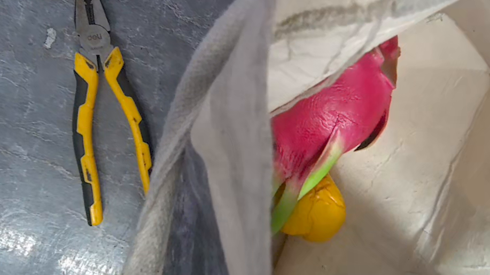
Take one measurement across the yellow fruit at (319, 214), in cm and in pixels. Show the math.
True size ≈ 4.8 cm
Opposite edges: (297, 235), (341, 195)
Size in the image = √((341 − 297)² + (235 − 195)²) = 59 px
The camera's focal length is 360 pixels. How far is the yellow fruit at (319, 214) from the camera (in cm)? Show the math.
Depth = focal length × true size ÷ size in the image = 360 × 4.8 ÷ 59 = 29.3 cm
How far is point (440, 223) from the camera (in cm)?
30.0
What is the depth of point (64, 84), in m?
0.276
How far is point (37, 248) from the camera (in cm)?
27.6
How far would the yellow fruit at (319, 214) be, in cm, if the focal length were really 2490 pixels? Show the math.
Depth = focal length × true size ÷ size in the image = 2490 × 4.8 ÷ 59 = 202.6 cm
